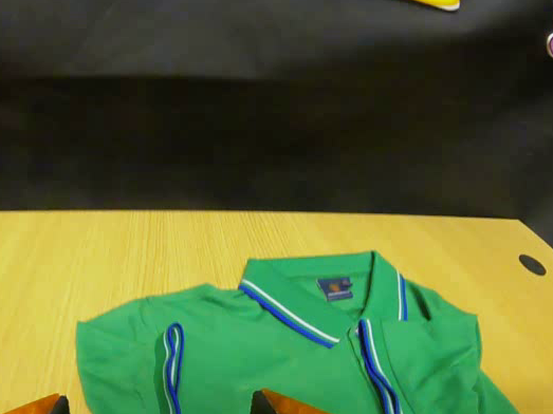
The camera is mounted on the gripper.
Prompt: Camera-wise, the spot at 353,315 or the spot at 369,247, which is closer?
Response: Depth-wise, of the spot at 353,315 and the spot at 369,247, the nearer is the spot at 353,315.

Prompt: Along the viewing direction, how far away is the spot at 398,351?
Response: Along the camera's viewing axis, the spot at 398,351 is 247 mm out.

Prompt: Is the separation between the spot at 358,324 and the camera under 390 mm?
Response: Yes.

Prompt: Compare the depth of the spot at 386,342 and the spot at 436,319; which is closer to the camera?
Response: Between the spot at 386,342 and the spot at 436,319, the one closer to the camera is the spot at 386,342.

